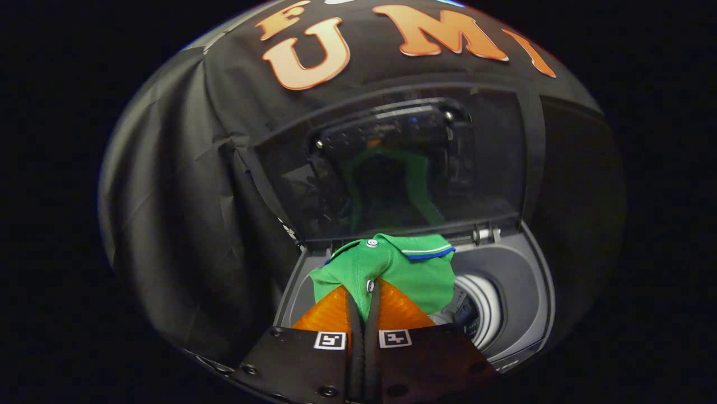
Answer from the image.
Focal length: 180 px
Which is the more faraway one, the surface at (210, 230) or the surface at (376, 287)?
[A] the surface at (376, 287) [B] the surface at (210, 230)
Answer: [B]
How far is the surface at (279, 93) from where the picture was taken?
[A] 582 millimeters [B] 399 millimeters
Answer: [B]
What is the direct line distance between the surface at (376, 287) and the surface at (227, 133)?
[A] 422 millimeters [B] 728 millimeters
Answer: [B]
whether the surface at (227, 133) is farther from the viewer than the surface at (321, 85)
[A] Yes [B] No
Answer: [A]
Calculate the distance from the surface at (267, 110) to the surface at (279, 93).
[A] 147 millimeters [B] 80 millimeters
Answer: [B]
